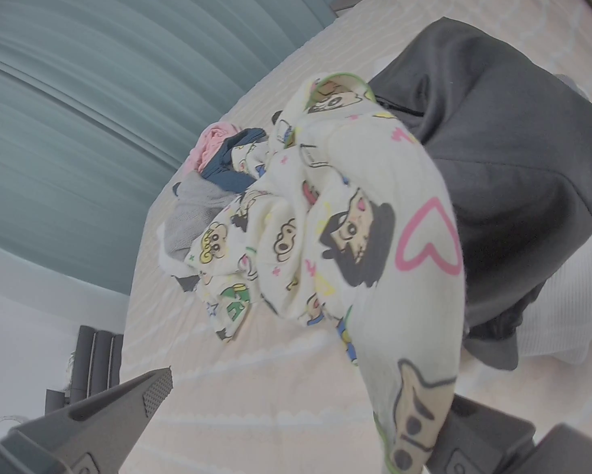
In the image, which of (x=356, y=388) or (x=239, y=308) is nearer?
(x=356, y=388)

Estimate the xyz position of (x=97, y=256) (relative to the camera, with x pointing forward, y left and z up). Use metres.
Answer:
(1.373, 1.771, -0.115)

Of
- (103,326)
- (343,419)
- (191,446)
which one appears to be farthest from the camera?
(103,326)

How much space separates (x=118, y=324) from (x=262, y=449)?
229.0 cm

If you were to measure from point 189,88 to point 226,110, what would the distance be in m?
0.256

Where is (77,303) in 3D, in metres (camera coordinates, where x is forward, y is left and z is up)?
(1.254, 2.050, -0.559)

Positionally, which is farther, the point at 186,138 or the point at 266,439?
the point at 186,138

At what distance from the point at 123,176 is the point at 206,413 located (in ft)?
4.979

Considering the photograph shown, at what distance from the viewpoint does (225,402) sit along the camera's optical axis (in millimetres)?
219

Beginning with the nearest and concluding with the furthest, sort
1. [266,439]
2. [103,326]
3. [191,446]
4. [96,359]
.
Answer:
1. [266,439]
2. [191,446]
3. [96,359]
4. [103,326]

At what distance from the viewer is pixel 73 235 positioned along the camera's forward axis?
114.9 centimetres

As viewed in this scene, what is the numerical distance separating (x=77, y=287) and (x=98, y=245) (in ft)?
1.941

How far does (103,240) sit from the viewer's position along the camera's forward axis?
1.327 meters

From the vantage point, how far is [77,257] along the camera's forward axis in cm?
126.3

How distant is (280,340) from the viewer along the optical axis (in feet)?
0.739

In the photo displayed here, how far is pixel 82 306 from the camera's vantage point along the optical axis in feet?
4.230

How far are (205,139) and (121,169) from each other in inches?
46.98

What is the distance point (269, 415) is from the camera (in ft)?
0.599

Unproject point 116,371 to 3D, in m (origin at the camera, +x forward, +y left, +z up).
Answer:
(1.207, 1.603, -1.180)

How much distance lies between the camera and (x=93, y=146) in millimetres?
891

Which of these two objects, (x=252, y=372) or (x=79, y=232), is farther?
(x=79, y=232)

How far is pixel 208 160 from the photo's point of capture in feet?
1.225

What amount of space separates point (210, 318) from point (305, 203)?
0.261m
